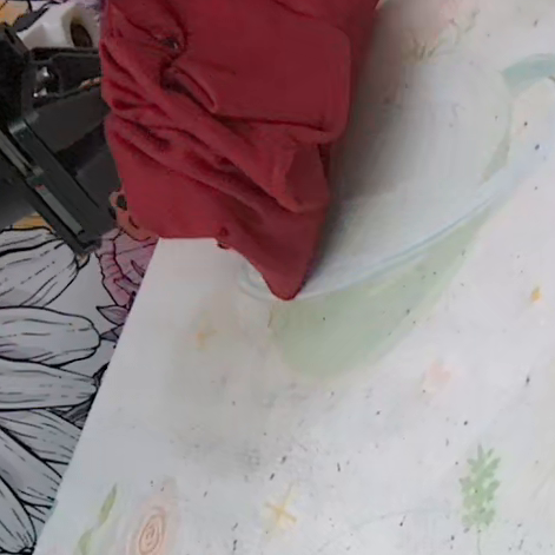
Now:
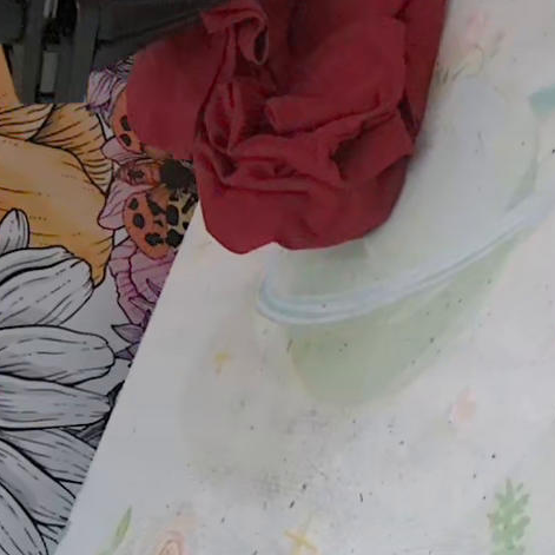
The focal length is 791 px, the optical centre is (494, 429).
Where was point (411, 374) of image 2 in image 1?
[387, 345]
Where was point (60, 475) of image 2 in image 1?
[46, 456]
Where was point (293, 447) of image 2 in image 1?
[274, 420]
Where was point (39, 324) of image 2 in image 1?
[24, 306]
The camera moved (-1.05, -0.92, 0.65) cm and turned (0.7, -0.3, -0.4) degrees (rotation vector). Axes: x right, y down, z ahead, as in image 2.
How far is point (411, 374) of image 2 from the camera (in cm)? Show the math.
In image 1: (387, 345)
Lens distortion: small, but non-square pixels can throw off triangulation
Depth by eye ≈ 40.0 cm
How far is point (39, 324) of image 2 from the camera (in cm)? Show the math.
In image 1: (24, 306)
Lens distortion: small, but non-square pixels can throw off triangulation
Depth by eye ≈ 65.1 cm
